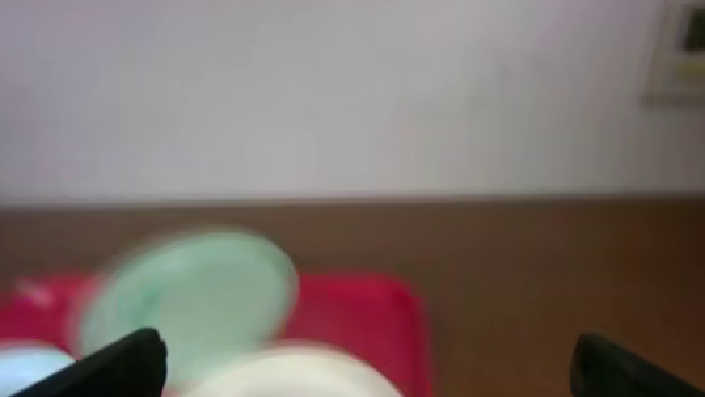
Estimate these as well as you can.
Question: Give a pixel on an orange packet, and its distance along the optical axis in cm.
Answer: not in this picture

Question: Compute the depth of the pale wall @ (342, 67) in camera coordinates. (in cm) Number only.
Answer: 57.2

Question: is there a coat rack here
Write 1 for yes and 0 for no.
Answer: 0

